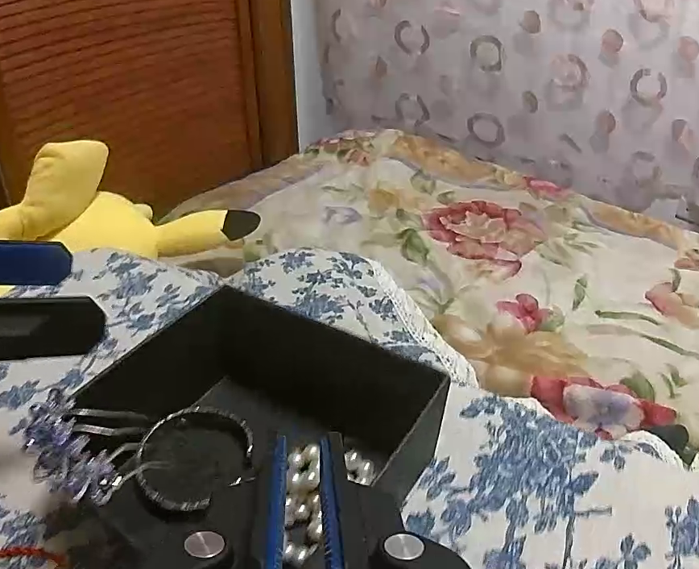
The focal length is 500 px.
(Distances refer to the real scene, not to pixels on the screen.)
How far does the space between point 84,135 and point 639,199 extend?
6.230 ft

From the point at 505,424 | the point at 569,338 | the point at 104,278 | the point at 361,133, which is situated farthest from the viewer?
the point at 361,133

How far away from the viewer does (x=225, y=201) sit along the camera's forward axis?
1044 millimetres

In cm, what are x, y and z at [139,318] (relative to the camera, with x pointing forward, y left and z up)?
(32.7, 14.7, -2.3)

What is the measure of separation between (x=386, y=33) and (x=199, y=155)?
120.4 cm

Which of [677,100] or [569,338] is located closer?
[569,338]

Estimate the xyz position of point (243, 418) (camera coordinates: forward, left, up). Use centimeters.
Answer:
(25.0, 5.5, -7.0)

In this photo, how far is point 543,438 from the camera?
234 millimetres

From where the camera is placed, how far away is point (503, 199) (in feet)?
3.879

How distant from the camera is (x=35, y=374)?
0.278m

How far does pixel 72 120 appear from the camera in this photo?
825 millimetres

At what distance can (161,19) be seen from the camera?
93.9cm

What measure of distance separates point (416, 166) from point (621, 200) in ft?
3.406

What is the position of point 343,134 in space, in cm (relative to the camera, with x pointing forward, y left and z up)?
(139.2, 1.2, 43.2)

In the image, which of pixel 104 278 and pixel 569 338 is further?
pixel 569 338

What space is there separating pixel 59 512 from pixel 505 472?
222 millimetres

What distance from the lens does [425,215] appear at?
1.098 meters

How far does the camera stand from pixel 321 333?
226 millimetres

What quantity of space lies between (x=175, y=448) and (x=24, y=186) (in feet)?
2.591

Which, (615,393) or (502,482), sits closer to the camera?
(502,482)

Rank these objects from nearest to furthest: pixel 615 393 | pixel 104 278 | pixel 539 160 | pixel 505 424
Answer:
1. pixel 505 424
2. pixel 104 278
3. pixel 615 393
4. pixel 539 160

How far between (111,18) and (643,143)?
179.2 cm

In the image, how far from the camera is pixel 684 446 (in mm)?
508
